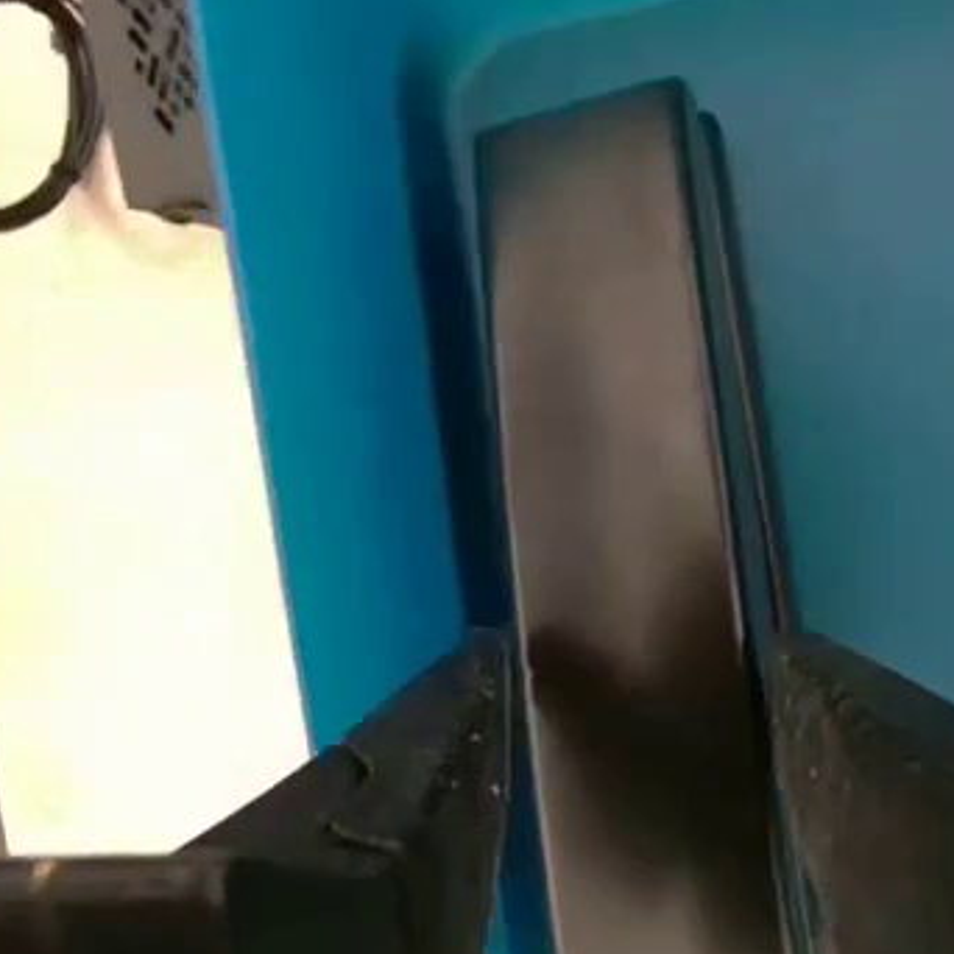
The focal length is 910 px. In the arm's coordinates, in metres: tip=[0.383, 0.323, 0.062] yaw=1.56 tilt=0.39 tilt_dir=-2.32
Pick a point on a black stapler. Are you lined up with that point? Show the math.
Black stapler: at (623, 464)
Spot straight below the gripper: (646, 637)
Error right in the image ≈ -0.004 m
Error up in the image ≈ 0.022 m
Image right, in the arm's axes = (cos(yaw), sin(yaw)) = (cos(1.56), sin(1.56)) = (0.011, 1.000)
Image up, in the arm's axes = (-sin(yaw), cos(yaw)) = (-1.000, 0.011)
Move = error right × image right + error up × image up = -0.004 × (0.011, 1.000) + 0.022 × (-1.000, 0.011) = (-0.022, -0.004) m
Goal = tip + move = (0.383, 0.323) + (-0.022, -0.004) = (0.361, 0.319) m
Length of the move = √((-0.022)² + (-0.004)²) = 0.022 m
Lined up (within 0.02 m)? 0.022 ≥ 0.02, so no
